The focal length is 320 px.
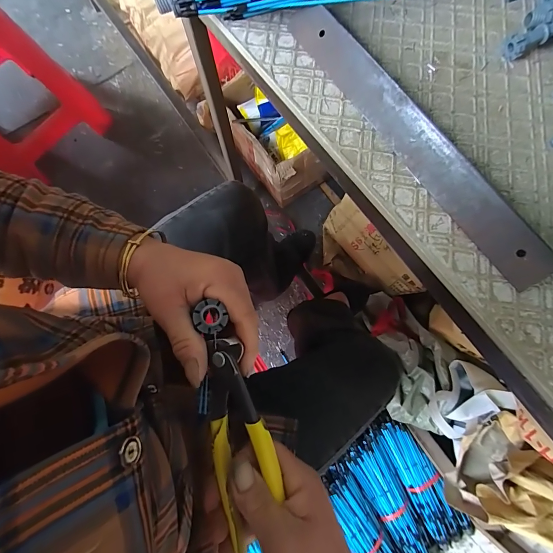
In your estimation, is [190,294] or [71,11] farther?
[71,11]

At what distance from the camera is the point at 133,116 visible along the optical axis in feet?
3.81

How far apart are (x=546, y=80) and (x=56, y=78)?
1172 mm

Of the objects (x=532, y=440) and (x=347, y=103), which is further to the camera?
(x=532, y=440)

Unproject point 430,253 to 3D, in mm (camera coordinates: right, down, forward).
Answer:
(126, -20, 260)

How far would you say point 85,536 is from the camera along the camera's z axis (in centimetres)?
15.1

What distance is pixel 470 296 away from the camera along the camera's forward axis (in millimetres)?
250

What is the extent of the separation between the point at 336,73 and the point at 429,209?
15.5 centimetres

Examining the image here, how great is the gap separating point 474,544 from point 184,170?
134.3cm

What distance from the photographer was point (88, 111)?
1.07m

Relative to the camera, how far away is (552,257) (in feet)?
0.75

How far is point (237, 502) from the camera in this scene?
20.9 centimetres

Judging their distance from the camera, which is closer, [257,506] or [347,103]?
[257,506]

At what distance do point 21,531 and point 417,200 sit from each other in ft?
1.03

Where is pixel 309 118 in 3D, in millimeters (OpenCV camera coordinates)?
(31, -146, 289)

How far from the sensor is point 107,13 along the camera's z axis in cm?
118.0

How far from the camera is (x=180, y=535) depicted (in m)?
0.30

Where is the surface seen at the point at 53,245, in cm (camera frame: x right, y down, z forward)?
(-18.0, -2.6, 26.0)

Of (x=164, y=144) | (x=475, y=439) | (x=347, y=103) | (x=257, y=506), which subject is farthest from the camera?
(x=164, y=144)

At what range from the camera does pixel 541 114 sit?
0.29m

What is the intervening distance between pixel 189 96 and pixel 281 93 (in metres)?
0.94

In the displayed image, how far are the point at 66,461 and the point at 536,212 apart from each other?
0.36m

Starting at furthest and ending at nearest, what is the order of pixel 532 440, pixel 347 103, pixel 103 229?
pixel 532 440
pixel 347 103
pixel 103 229
